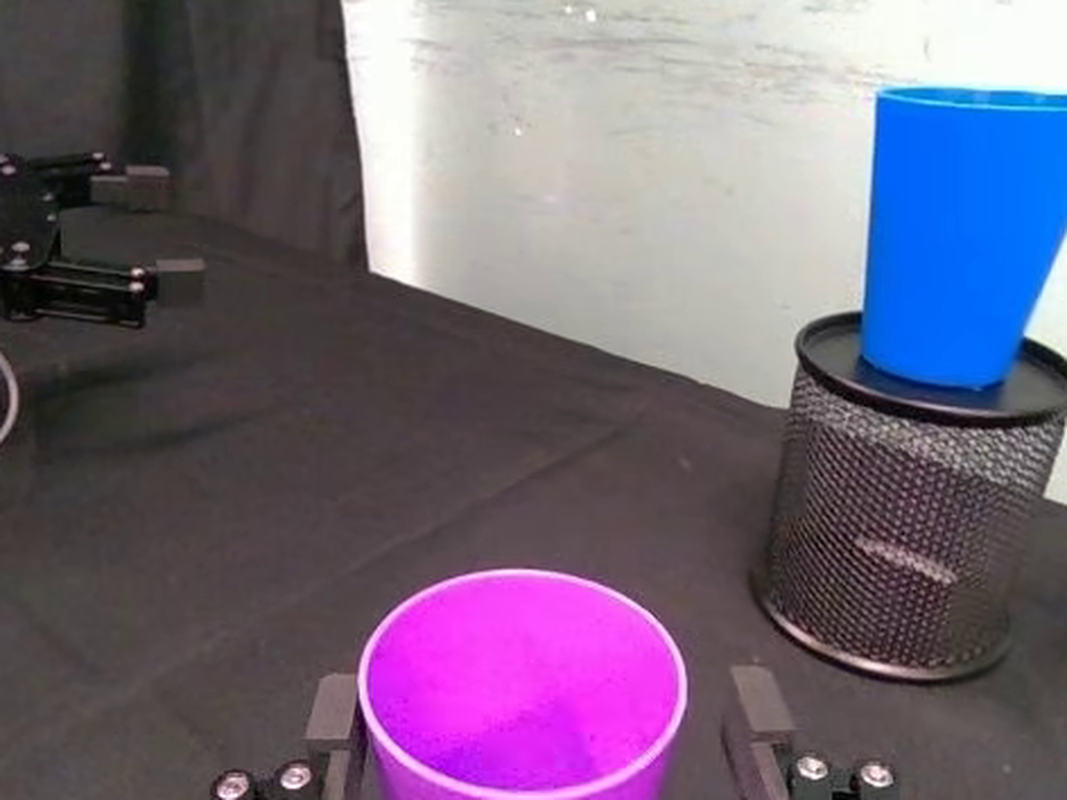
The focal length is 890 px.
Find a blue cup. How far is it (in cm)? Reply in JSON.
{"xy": [982, 170], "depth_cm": 23.5}
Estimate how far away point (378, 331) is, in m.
0.576
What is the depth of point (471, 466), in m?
0.413
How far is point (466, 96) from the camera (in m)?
0.953
